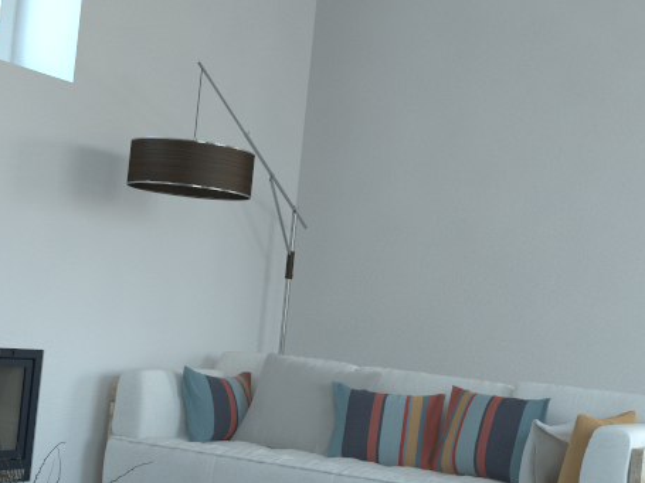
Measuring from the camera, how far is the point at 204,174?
15.4ft

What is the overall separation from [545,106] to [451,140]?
51 cm

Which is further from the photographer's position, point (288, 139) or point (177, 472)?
point (288, 139)

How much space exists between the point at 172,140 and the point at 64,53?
626 millimetres

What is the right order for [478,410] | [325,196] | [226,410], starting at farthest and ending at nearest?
[325,196] → [226,410] → [478,410]

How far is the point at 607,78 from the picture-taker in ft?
19.2

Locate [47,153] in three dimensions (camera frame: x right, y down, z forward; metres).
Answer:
(-1.02, -0.32, 4.83)

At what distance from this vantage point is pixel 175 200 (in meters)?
5.48

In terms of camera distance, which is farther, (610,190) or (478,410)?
(610,190)

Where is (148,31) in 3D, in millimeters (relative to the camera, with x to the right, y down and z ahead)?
(-706, -855, 5280)

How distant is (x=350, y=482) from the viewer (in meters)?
4.41

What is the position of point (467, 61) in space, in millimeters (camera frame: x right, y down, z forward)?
(720, -893, 6248)

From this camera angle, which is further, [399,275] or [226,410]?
[399,275]

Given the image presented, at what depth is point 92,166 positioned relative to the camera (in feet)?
16.5

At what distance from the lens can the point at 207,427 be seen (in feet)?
16.7

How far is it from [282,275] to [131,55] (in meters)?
1.47

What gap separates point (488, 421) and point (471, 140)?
1.91 m

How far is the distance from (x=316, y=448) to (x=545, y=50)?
231cm

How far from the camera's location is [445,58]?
20.7 ft

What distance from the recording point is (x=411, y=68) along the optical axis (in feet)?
21.0

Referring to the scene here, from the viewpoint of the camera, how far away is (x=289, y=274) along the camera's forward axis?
596 cm

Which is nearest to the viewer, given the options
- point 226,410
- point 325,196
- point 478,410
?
point 478,410

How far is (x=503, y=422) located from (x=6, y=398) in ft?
6.04
